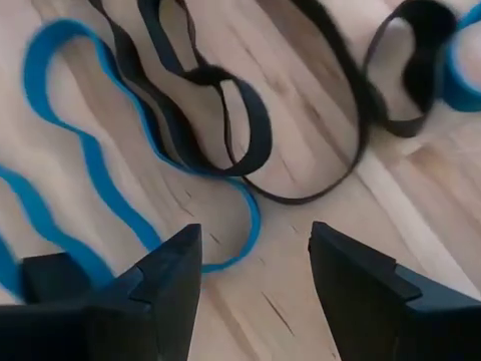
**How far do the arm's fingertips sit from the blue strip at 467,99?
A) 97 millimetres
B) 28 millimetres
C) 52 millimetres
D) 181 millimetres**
A

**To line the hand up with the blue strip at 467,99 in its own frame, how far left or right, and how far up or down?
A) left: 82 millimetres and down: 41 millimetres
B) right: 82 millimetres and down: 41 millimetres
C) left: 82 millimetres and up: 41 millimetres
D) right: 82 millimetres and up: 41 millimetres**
D

